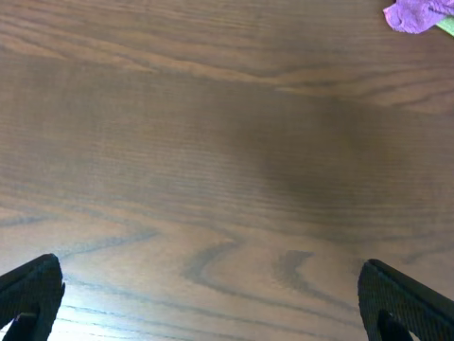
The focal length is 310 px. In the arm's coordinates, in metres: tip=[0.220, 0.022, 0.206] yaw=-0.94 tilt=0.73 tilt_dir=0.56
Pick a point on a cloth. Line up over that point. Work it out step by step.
Cloth: at (414, 14)
Going straight down, the gripper lands at: (194, 269)
Error right in the image ~ 0.268 m
Error up in the image ~ 0.302 m
Image right, in the arm's axes = (cos(yaw), sin(yaw)) = (cos(-0.94), sin(-0.94)) = (0.590, -0.808)
Image up, in the arm's axes = (-sin(yaw), cos(yaw)) = (0.808, 0.590)
Move = error right * image right + error up * image up = 0.268 * (0.590, -0.808) + 0.302 * (0.808, 0.590) = (0.402, -0.038) m
Target = tip + move = (0.220, 0.022) + (0.402, -0.038) = (0.622, -0.016) m
Length of the move = sqrt(0.402**2 + (-0.038)**2) = 0.404 m
Lined up to begin with (within 0.02 m)? 0.404 >= 0.02, so no
